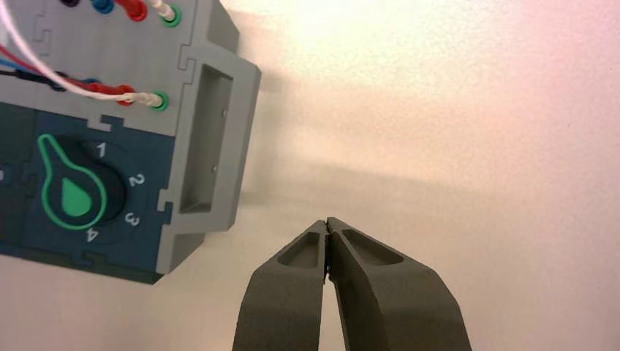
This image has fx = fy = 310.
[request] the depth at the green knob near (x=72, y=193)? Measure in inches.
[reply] 7.7 inches
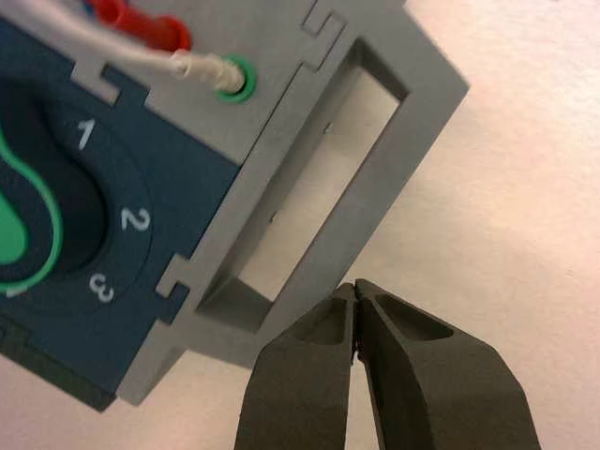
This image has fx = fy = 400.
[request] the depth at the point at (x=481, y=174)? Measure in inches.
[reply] 8.0 inches
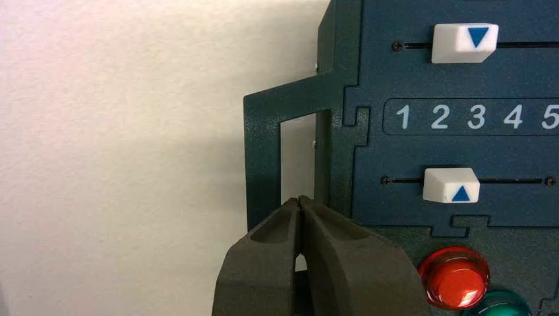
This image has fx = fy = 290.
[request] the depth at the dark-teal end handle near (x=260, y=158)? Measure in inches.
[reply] 5.2 inches
